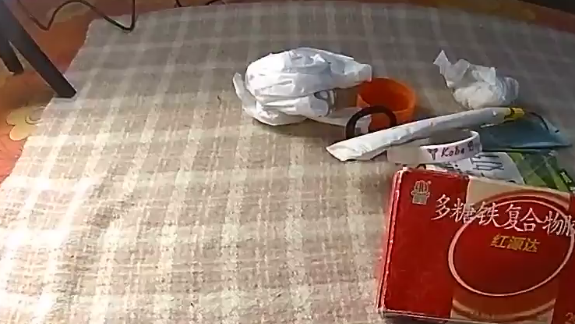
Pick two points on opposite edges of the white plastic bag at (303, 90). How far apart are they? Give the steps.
Actual span ≈ 5.4 cm
Edge pixels: (299, 47), (307, 119)
Span in the image = √((307 - 299)² + (119 - 47)²) = 72 px
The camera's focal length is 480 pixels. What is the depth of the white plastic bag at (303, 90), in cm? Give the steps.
Distance = focal length × actual span / span in the image = 480 × 5.4 / 72 = 36.0 cm
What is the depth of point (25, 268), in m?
0.28
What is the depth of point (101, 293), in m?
0.27
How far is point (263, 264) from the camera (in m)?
0.30
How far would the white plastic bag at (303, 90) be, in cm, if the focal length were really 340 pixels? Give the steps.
Distance = focal length × actual span / span in the image = 340 × 5.4 / 72 = 25.5 cm
